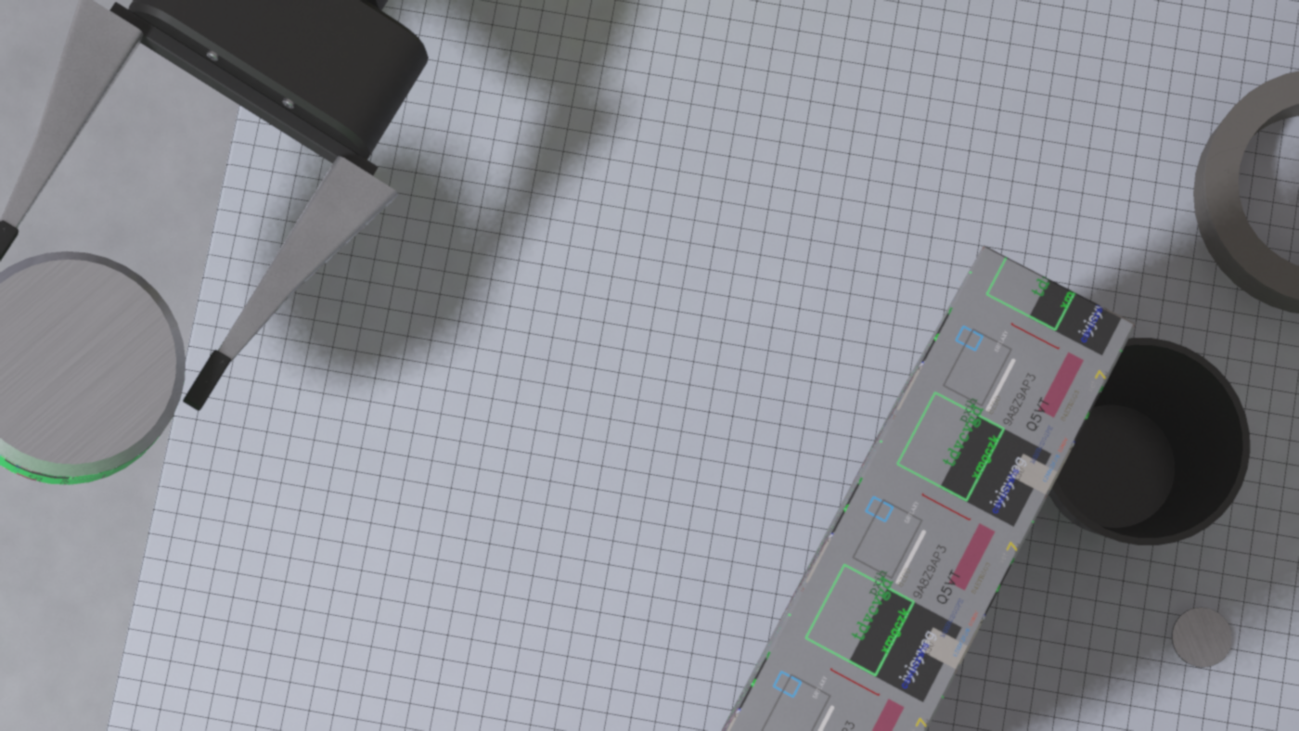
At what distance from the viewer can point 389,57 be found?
991 mm

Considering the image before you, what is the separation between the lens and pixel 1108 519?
1.083 metres

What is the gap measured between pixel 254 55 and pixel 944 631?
1.195 feet

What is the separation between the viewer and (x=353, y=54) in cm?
98.6

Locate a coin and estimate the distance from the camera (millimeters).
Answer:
(1202, 637), 1076 millimeters

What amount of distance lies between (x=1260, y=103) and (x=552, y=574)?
1.206 feet

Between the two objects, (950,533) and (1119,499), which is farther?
(1119,499)

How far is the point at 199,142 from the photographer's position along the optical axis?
196.3cm

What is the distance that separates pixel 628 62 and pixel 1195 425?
29.4 centimetres

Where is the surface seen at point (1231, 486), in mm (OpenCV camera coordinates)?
(234, 49, 1014)

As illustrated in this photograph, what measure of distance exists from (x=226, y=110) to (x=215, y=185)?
0.196ft

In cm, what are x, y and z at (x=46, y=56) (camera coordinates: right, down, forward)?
(-47.1, -24.2, 197.6)

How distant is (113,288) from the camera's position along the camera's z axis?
0.946m

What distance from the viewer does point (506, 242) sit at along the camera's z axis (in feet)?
3.640

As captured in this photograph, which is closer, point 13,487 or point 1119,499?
point 1119,499

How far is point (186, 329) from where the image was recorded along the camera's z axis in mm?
1936

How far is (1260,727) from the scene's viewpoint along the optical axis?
107.1cm

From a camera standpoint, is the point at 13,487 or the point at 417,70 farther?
the point at 13,487
